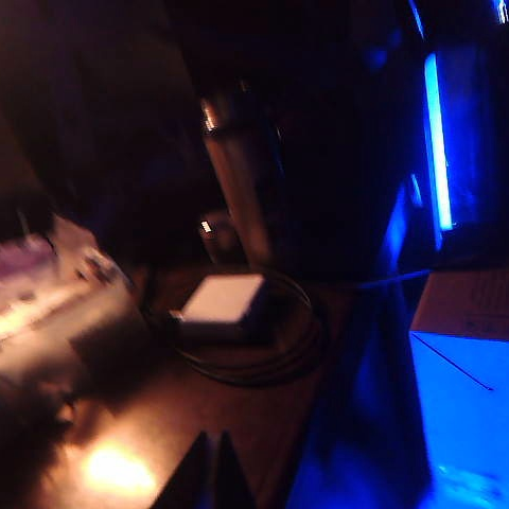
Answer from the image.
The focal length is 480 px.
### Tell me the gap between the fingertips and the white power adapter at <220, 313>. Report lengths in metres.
About 0.400 metres.

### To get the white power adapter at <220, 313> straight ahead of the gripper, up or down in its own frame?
Down.

